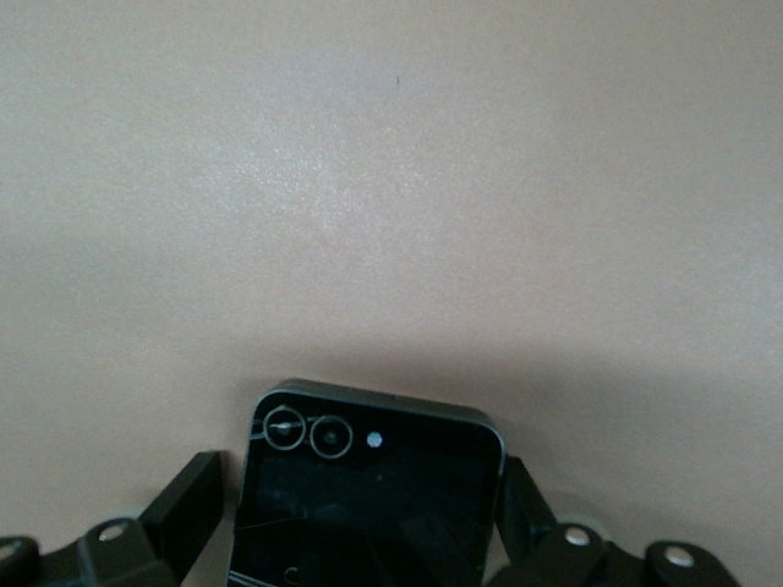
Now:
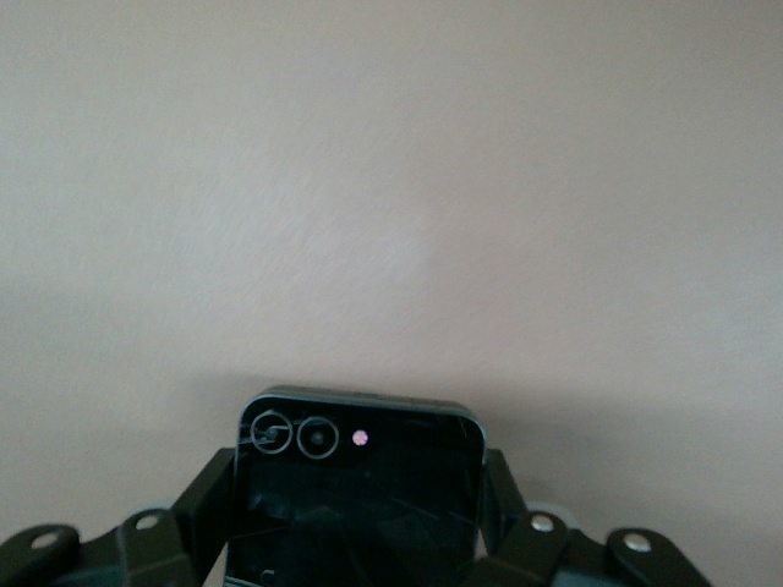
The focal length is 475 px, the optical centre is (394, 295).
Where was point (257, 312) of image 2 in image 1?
[328, 181]
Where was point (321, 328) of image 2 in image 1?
[408, 202]
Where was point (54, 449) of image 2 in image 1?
[80, 345]
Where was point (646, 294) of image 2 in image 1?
out of view
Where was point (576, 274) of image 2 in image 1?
[738, 141]
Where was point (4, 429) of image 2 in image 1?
[21, 320]
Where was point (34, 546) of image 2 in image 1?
on the gripper
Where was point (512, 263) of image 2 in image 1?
[654, 125]
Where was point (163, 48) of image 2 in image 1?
out of view
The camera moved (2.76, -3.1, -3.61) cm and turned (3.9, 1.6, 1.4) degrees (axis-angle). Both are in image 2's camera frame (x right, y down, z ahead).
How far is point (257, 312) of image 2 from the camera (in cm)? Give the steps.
In image 1: (328, 181)
Lens distortion: small
Without the rotation = (328, 181) rotated by (-3.9, -1.6, -1.4) degrees = (313, 216)
Disparity in y = 216 − 312 = -96 px
Pixels from centre = 216 − 295 = -79 px
Depth = (focal length × move down − pixels from centre × move ahead) / disparity = (475 × (-3.1) − (-79) × (-3.61)) / (-96) = (-1472.5 − 285.19) / (-96) = -1757.69 / (-96) = 18.3 cm
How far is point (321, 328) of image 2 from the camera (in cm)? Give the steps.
In image 1: (408, 202)
Lens distortion: small
Without the rotation = (408, 202) rotated by (-3.9, -1.6, -1.4) degrees = (393, 235)
Disparity in y = 235 − 328 = -93 px
Pixels from centre = 235 − 295 = -60 px
Depth = (focal length × move down − pixels from centre × move ahead) / disparity = (475 × (-3.1) − (-60) × (-3.61)) / (-93) = (-1472.5 − 216.6) / (-93) = -1689.1 / (-93) = 18.2 cm
